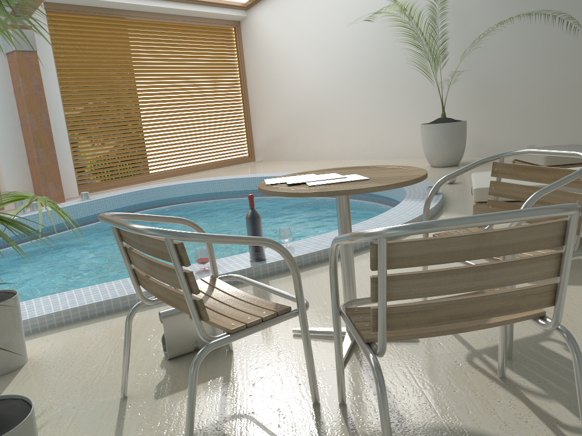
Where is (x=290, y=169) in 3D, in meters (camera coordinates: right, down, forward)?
(-0.02, -0.88, 9.09)

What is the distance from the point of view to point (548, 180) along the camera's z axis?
2144mm

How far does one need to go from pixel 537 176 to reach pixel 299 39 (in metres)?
8.41

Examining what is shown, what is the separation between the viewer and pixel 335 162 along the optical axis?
9484mm

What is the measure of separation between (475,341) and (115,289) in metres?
2.01

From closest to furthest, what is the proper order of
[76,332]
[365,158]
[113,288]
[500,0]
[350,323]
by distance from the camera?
[350,323], [76,332], [113,288], [500,0], [365,158]

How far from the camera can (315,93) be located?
32.5 ft

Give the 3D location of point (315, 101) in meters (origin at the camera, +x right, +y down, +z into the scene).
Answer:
(0.49, -2.31, 9.95)

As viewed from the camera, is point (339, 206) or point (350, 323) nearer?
point (350, 323)

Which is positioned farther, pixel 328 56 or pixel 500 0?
pixel 328 56

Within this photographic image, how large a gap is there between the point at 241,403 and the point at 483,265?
3.34ft

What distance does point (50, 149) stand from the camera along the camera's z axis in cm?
738

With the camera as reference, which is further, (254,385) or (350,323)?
(254,385)

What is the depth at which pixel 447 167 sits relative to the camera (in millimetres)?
7331

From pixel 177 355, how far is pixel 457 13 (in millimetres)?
7477

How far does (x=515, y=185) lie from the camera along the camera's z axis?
2.32m

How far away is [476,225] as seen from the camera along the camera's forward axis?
1150 mm

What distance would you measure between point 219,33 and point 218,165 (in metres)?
2.81

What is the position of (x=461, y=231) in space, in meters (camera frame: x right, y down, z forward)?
(0.82, 0.06, 2.43)

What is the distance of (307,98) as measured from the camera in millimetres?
10059

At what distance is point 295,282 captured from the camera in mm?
1650

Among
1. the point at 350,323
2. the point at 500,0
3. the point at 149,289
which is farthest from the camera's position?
the point at 500,0

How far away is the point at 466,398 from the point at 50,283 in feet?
12.6
